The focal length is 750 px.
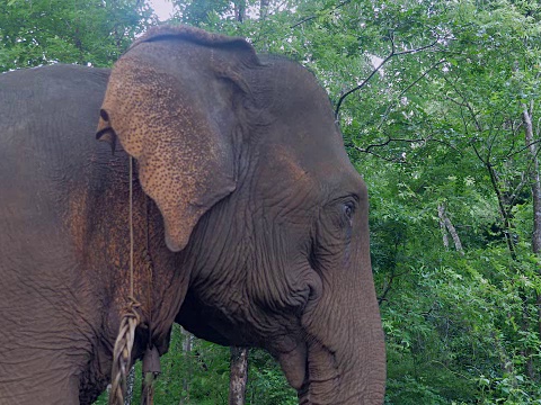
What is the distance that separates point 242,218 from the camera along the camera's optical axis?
2.88m

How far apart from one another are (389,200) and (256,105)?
512cm

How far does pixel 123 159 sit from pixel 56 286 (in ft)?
1.68

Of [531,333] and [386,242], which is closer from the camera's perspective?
[531,333]

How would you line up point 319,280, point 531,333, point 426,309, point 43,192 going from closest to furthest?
point 43,192
point 319,280
point 531,333
point 426,309

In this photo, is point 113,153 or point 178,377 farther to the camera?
point 178,377

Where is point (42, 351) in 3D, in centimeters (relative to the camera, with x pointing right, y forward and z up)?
(-72, 241, -47)

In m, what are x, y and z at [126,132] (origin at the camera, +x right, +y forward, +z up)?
(-0.47, 2.47, 0.23)

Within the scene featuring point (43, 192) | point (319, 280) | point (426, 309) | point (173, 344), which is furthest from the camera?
point (173, 344)

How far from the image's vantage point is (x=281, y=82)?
3.03 m

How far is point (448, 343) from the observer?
30.8 ft

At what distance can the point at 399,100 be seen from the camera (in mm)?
8148

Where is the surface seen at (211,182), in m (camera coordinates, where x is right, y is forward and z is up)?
(-0.21, 2.65, 0.07)

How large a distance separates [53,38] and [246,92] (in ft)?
17.6

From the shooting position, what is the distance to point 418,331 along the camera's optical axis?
25.2 feet

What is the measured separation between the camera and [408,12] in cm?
715

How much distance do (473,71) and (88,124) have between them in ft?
19.1

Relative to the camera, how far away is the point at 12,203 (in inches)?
93.9

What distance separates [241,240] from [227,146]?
1.23ft

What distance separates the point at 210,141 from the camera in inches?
105

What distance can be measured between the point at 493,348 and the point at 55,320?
646cm

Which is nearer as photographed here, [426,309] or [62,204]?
[62,204]

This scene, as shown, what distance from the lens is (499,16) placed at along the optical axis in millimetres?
7397
